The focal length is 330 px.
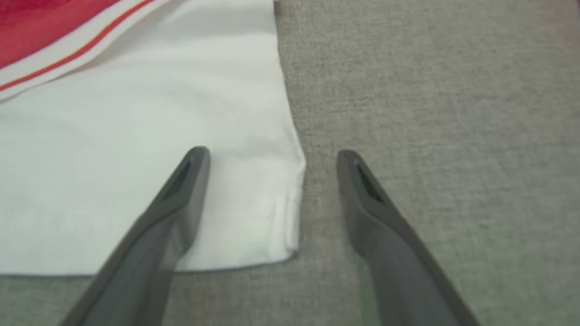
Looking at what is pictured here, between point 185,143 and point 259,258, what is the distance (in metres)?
0.05

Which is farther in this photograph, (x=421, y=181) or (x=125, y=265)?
(x=421, y=181)

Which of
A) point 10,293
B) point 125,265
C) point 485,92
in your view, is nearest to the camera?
point 125,265

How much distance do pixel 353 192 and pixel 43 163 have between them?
10.2 centimetres

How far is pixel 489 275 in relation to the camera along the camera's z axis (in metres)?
0.09

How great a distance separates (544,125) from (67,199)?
6.17 inches

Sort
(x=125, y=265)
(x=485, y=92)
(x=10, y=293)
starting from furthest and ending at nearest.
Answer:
(x=485, y=92)
(x=10, y=293)
(x=125, y=265)

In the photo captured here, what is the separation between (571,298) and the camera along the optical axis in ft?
0.28

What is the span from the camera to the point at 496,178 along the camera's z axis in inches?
3.95

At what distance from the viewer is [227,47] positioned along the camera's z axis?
124 mm

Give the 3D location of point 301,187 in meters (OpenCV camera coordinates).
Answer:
(0.003, 0.007, 0.102)

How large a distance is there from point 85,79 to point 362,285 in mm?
122

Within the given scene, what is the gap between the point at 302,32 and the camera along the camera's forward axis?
133 mm

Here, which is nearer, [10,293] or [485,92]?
[10,293]

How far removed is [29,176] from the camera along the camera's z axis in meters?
0.10

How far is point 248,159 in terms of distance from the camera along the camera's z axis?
0.11 meters

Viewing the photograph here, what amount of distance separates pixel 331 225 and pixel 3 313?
0.10 meters

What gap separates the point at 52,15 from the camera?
5.44 inches

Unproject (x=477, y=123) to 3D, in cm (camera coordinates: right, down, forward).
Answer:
(6.2, -1.3, 10.9)

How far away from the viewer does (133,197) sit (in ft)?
0.34

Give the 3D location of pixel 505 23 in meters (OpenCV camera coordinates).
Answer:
(0.087, -0.057, 0.131)

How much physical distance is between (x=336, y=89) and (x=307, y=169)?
3.3 cm

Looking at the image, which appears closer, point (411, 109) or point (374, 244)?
point (374, 244)
